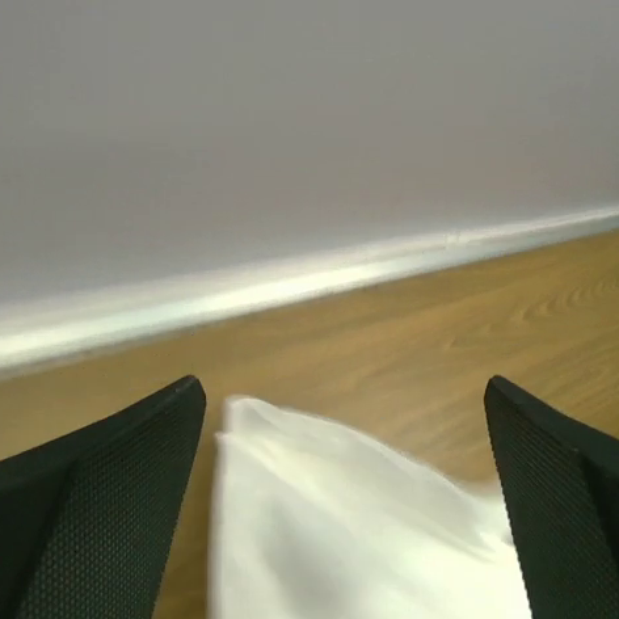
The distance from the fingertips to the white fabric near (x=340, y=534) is 22.8 cm.
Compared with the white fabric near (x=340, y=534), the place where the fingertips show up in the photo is higher.
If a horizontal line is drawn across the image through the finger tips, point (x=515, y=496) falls below it.
